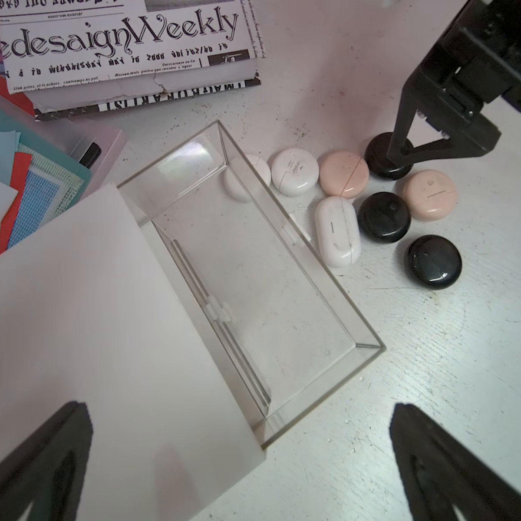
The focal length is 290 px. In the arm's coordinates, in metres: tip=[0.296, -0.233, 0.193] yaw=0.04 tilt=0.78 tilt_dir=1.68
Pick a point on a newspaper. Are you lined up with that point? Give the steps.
Newspaper: pixel (68, 42)
Spot straight below the gripper: (267, 376)
Error right in the image: about -0.187 m
Error up in the image: about 0.291 m
Image right, in the arm's axes = (cos(yaw), sin(yaw)) = (cos(0.04), sin(0.04)) = (0.999, 0.040)
Image up, in the arm's axes = (-sin(yaw), cos(yaw)) = (-0.040, 0.999)
Move = error right * image right + error up * image up = -0.187 * (0.999, 0.040) + 0.291 * (-0.040, 0.999) = (-0.198, 0.283) m
New position = tip + move = (0.296, -0.233) + (-0.198, 0.283) = (0.098, 0.050) m
Distance to move = sqrt((-0.198)^2 + 0.283^2) = 0.345 m
Lined up (within 0.02 m)? 0.345 >= 0.02, so no
